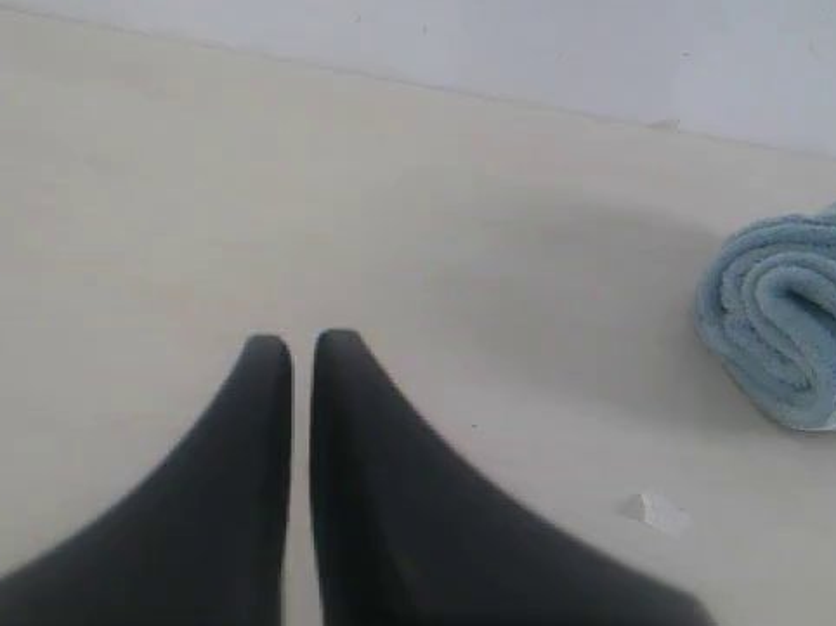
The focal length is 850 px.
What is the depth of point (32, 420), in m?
0.328
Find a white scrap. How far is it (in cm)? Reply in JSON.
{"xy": [658, 510], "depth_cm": 35.1}
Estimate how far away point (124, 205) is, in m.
0.456
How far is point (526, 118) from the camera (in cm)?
64.4
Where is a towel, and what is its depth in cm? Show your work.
Pixel: (790, 321)
Endpoints: (777, 217), (777, 423)
Size in the image = 423 - 217 = 206 px
True size ≈ 9.6 cm
Depth = focal length × true size / size in the image = 850 × 9.6 / 206 = 39.6 cm
